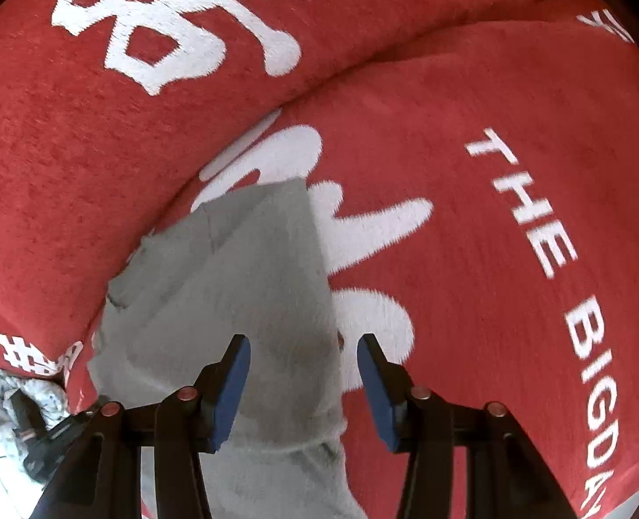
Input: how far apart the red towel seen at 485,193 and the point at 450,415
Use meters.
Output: 0.128m or so.
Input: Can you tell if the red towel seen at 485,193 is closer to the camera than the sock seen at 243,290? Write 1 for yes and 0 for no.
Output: 1
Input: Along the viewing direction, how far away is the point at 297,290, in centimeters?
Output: 16.5cm from the camera.
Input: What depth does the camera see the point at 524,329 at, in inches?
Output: It's roughly 4.6in from the lens.
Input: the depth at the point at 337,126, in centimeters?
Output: Looks like 19.0cm.
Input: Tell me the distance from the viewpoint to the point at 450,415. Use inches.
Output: Around 2.5in.
